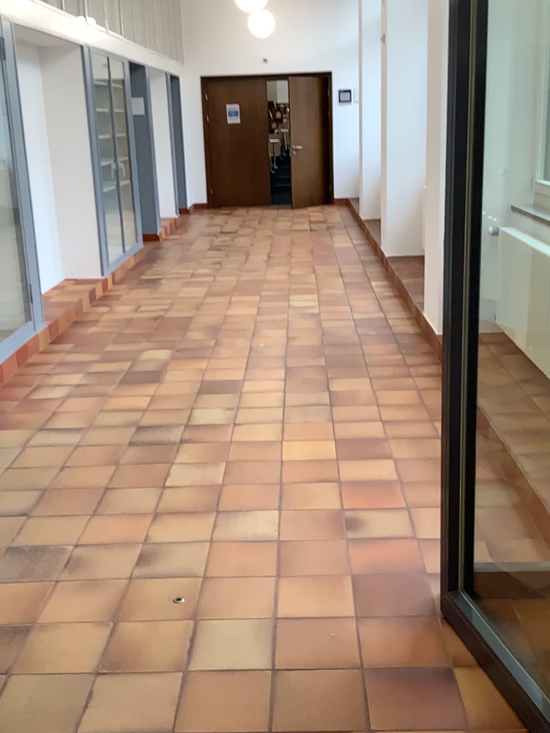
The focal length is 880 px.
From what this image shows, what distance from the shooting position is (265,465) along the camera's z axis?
3.92 meters

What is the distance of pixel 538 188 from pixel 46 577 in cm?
324

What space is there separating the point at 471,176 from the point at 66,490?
2173 mm

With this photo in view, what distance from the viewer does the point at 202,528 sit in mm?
3349

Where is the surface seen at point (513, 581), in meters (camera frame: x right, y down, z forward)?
(0.76, 0.69, 2.84)

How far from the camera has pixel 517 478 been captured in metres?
3.52

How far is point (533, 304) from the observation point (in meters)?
4.51

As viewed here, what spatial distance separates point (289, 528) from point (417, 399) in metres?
1.61

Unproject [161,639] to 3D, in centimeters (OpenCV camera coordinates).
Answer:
(-34, 81, 266)

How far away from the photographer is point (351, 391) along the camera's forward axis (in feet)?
16.0

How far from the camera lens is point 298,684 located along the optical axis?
7.97 feet

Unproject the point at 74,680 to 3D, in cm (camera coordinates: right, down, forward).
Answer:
(-55, 87, 248)

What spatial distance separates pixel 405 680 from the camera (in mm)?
2422

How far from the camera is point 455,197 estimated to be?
8.11 feet

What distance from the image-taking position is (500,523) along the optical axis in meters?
3.22
